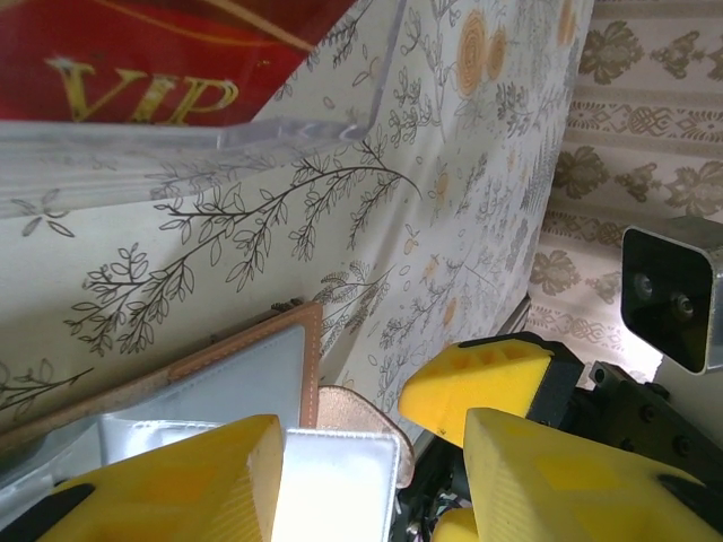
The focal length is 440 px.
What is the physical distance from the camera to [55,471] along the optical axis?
0.08m

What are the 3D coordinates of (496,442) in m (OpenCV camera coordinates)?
(0.022, 0.029, 0.074)

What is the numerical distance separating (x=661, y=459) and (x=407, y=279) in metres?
0.13

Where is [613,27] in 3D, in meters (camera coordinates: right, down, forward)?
(0.290, -0.285, 0.509)

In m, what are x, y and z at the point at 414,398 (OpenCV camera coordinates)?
(0.020, 0.051, 0.177)

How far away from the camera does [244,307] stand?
128 millimetres

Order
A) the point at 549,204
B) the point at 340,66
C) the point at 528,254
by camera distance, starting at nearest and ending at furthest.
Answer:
the point at 340,66 < the point at 528,254 < the point at 549,204

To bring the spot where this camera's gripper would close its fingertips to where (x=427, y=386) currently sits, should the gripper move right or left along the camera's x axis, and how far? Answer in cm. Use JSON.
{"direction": "right", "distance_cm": 2.3}

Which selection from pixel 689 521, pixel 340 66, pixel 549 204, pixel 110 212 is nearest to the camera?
pixel 689 521

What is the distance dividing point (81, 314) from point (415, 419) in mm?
131

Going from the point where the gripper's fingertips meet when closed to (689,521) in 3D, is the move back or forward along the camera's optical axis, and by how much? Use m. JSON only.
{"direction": "back", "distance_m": 0.041}

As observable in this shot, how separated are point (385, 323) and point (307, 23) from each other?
16.6cm

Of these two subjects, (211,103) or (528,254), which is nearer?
(211,103)

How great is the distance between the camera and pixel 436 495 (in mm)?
372

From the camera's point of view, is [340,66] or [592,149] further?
[592,149]

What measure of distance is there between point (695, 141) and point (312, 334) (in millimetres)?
548

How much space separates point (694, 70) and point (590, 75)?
10.4 cm

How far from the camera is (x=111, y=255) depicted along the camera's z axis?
0.09 m

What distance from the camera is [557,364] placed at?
0.18 metres

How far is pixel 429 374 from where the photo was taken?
0.585 ft

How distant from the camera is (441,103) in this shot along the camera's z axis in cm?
20.6

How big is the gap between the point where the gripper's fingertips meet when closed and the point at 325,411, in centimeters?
8.8

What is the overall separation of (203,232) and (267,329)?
0.04 meters

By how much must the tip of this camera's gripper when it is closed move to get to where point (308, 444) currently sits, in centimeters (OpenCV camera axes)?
(-1.6, 0.8, 1.3)

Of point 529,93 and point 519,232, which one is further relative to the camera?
point 519,232

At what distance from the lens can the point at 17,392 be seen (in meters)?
0.08

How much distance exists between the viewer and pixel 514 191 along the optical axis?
380 mm
